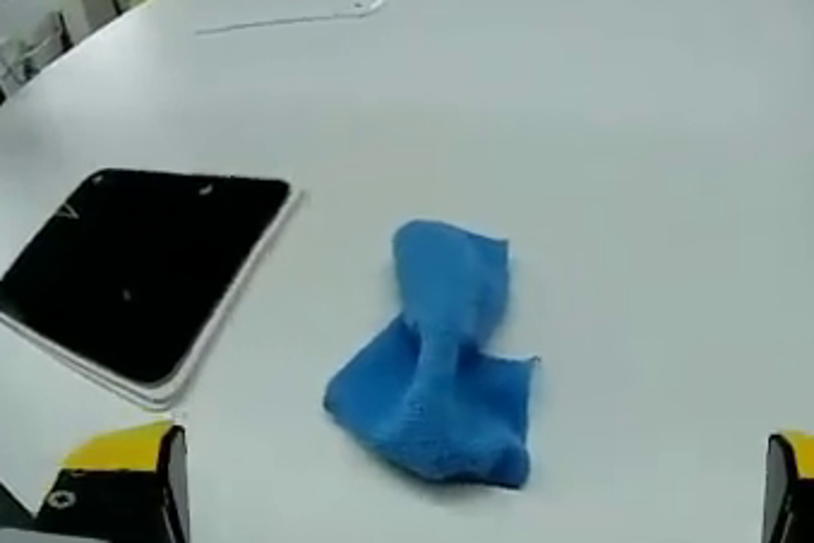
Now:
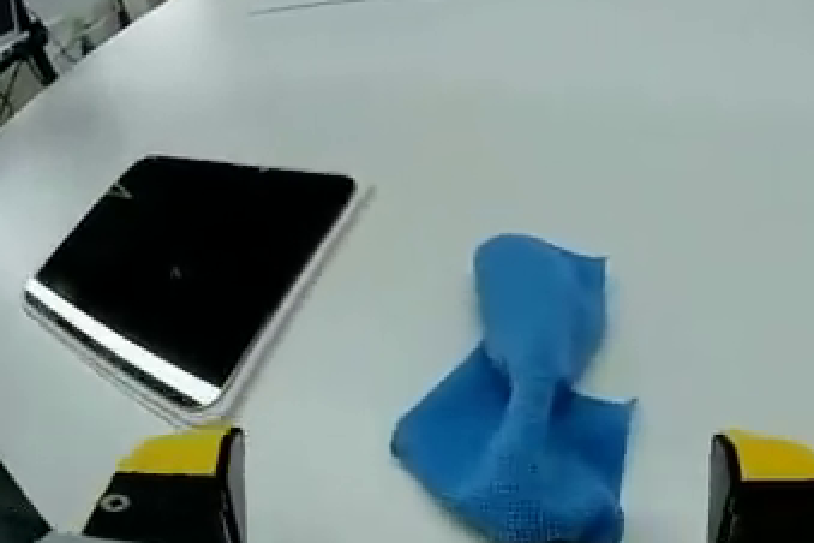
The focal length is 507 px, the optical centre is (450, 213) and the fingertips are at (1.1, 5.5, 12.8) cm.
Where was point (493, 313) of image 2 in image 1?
[409, 288]
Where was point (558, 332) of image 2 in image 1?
[464, 301]
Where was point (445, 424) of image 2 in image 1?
[369, 381]
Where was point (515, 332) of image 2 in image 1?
[426, 301]
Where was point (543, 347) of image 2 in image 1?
[451, 312]
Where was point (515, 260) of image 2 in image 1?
[427, 242]
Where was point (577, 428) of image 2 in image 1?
[484, 383]
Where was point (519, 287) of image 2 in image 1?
[431, 264]
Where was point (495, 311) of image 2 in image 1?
[410, 285]
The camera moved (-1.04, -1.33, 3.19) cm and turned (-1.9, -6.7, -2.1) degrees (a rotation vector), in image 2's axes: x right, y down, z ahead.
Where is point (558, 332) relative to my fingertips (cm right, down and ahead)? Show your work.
Match in image 1: (464, 301)
Lens distortion: too large to triangulate
Estimated depth ~ 16.8 cm
Right of the camera ~ 3.7 cm
Down from the camera ~ 4.1 cm
Offset = (right, down, depth) - fingertips = (3.7, 4.1, 16.8) - (1.1, 5.5, 12.8) = (2.6, -1.4, 4.0) cm
Between the fingers? no
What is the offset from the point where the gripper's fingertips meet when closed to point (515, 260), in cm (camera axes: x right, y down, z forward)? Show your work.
Match in image 1: (427, 242)
Lens distortion: small
Without the rotation = (427, 242) rotated by (1.9, 6.7, 2.1) degrees = (486, 225)
Shift in y = 225 - 260 = -35 px
Pixels from centre = 225 - 213 = 12 px
Depth = (focal length * move down - pixels from centre * move ahead) / shift = (507 * (-1.33) - 12 * 3.19) / (-35) = (-674.31 - 38.28) / (-35) = -712.59 / (-35) = 20.4 cm
Right of the camera = (x - centre x) * depth / focal length = (515 - 450) * 20.4 / 507 = 2.6 cm
Down from the camera = (y - centre y) * depth / focal length = (260 - 213) * 20.4 / 507 = 1.9 cm
Offset = (right, down, depth) - fingertips = (2.6, 1.9, 20.4) - (1.1, 5.5, 12.8) = (1.5, -3.6, 7.6) cm
Between the fingers? no
